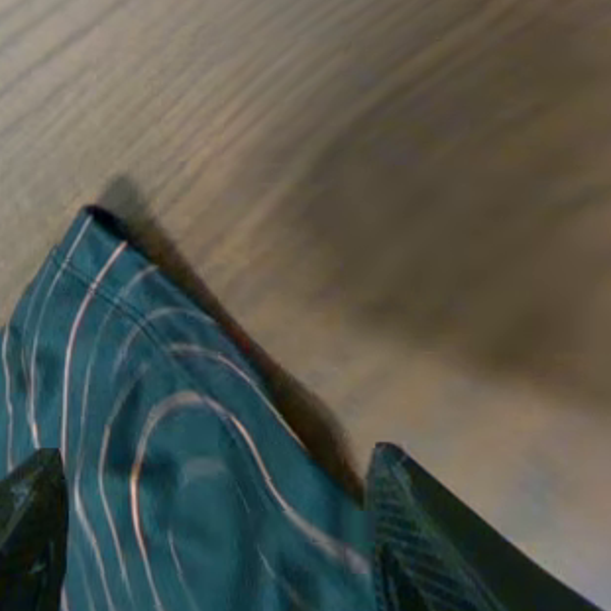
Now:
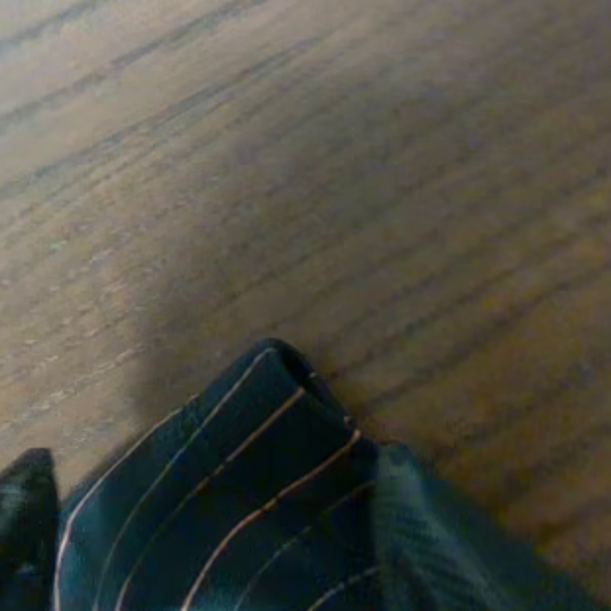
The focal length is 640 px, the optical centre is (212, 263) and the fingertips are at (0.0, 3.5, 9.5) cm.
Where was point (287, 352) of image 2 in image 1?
[105, 218]
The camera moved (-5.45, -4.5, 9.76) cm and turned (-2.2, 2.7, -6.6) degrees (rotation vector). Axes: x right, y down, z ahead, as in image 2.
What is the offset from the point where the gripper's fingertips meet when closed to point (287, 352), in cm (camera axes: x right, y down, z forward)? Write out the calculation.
In image 1: (105, 218)
Lens distortion: small
Corrected for the turn = (105, 218) rotated by (2.2, -2.7, 6.6) degrees = (81, 179)
Disparity in x = 81 − 287 = -206 px
Pixels from centre = 81 − 212 = -131 px
Depth = (focal length × move right − pixels from centre × move ahead) / disparity = (640 × (-5.45) − (-131) × 9.76) / (-206) = (-3488 − (-1278.56)) / (-206) = -2209.44 / (-206) = 10.7 cm
Right of the camera = (x − centre x) × depth / focal length = (287 − 212) × 10.7 / 640 = 1.3 cm
Down from the camera = (y − centre y) × depth / focal length = (352 − 263) × 10.7 / 640 = 1.5 cm
From the fingertips = (right, down, depth) − fingertips = (1.3, 1.5, 10.7) − (0.0, 3.5, 9.5) = (1.3, -2.0, 1.2) cm
Would the fingertips close on that exact spot? no
